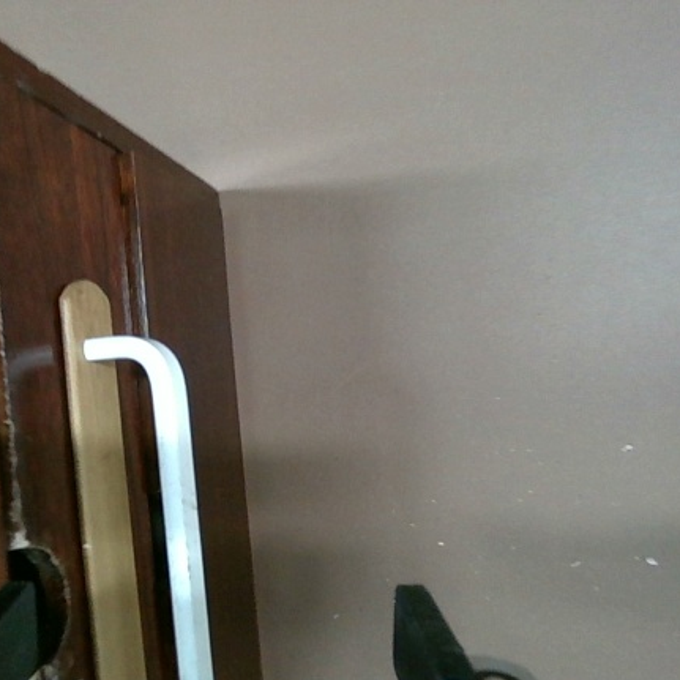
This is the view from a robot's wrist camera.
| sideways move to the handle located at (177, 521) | Left 0.014 metres |
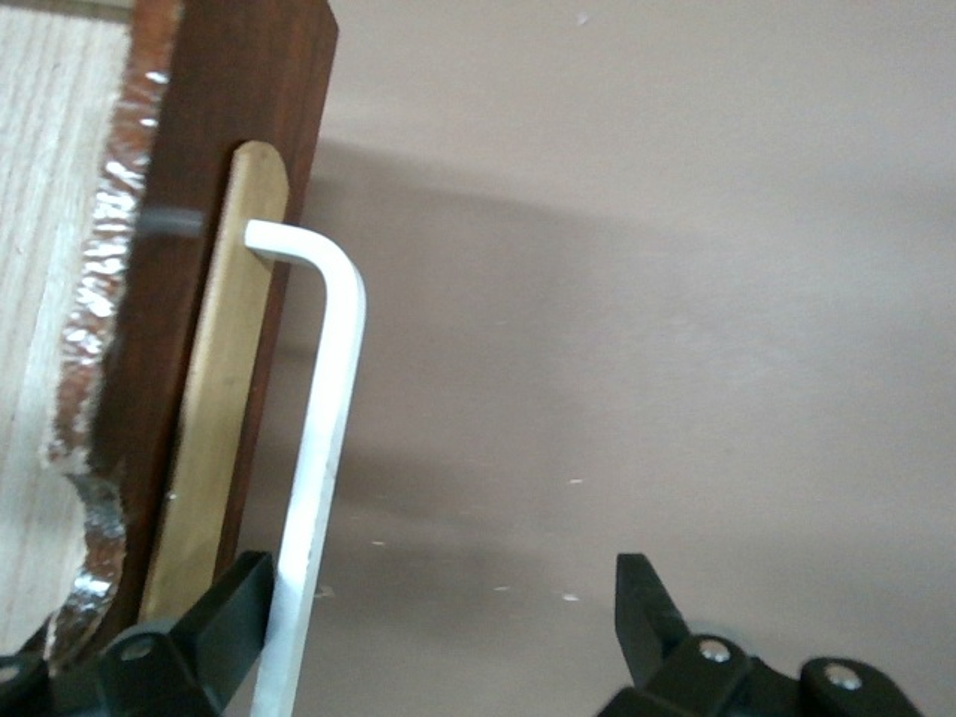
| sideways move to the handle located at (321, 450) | Left 0.029 metres |
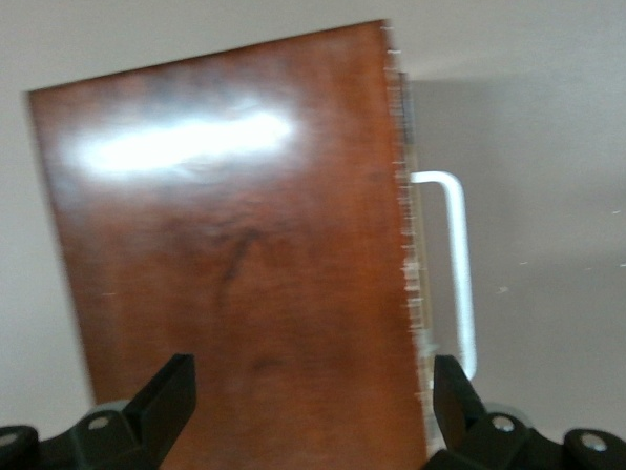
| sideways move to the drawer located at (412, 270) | Right 0.054 metres |
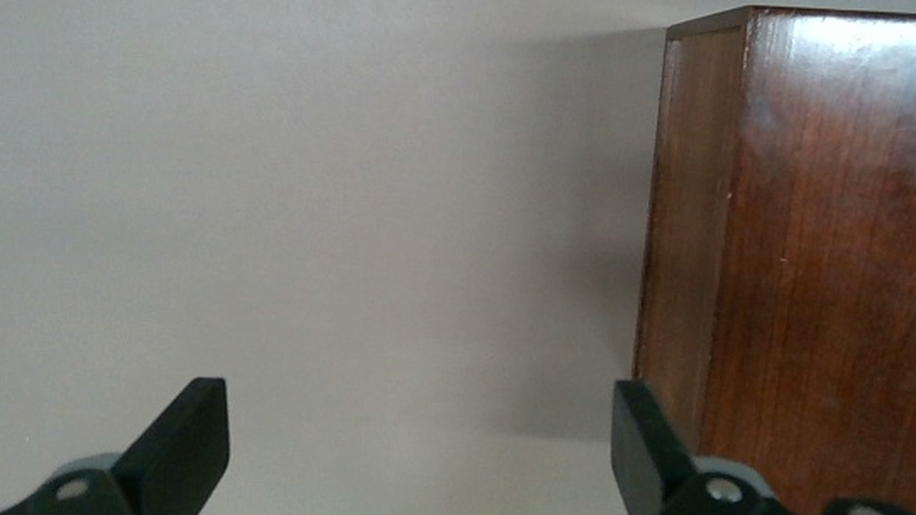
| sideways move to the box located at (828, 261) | Right 0.235 metres |
